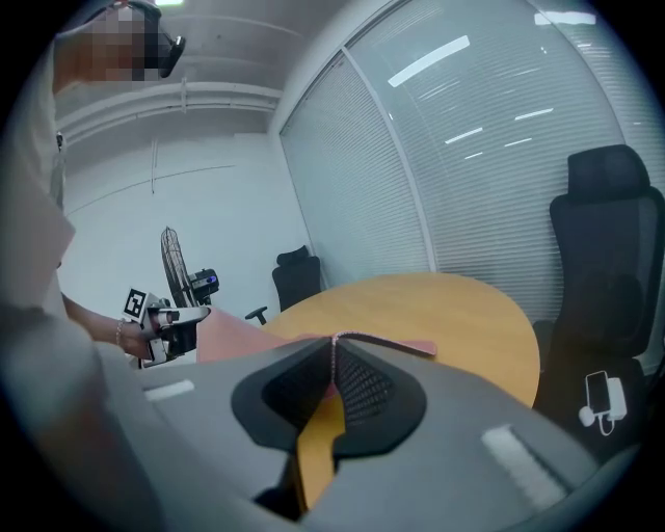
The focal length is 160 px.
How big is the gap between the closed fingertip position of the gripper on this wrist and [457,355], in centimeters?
33.8

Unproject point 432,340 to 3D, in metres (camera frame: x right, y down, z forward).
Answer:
(0.241, 0.194, 0.328)

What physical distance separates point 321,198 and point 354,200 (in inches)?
14.36

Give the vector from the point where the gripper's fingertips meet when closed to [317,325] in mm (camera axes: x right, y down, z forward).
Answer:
(-63, 198, 481)

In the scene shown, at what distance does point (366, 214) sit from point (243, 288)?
4.282ft

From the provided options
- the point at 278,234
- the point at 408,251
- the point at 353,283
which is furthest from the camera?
the point at 278,234

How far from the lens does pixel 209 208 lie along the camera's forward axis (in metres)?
1.225

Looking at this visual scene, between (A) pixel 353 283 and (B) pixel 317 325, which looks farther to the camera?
(A) pixel 353 283

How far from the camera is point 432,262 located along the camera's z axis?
0.753m

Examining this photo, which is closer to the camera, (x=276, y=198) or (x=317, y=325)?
(x=317, y=325)

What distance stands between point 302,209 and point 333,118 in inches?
33.60

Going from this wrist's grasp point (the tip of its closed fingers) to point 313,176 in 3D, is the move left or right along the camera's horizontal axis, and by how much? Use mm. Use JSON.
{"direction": "left", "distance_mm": 184}

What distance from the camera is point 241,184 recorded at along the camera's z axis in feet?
4.619

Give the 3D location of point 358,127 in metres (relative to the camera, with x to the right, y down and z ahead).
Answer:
(0.148, -0.848, 0.801)

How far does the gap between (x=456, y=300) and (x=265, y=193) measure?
1.836 metres

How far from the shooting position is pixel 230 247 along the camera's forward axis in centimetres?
134.0

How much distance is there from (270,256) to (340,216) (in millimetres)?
868

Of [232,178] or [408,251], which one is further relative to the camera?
[232,178]

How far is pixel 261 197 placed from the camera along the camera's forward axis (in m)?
1.526

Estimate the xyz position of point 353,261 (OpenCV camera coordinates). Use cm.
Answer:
(14.4, -0.5, 121.8)

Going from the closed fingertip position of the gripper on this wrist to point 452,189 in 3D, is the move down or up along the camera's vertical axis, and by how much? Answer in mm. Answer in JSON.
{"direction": "up", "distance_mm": 386}

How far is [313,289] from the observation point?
4.788 feet

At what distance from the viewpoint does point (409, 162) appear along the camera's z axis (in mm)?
681

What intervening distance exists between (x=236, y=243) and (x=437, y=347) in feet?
5.443

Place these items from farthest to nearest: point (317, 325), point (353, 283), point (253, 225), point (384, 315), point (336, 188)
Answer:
point (253, 225) → point (336, 188) → point (353, 283) → point (317, 325) → point (384, 315)

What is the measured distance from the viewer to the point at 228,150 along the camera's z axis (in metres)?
1.315

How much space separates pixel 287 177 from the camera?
4.996 feet
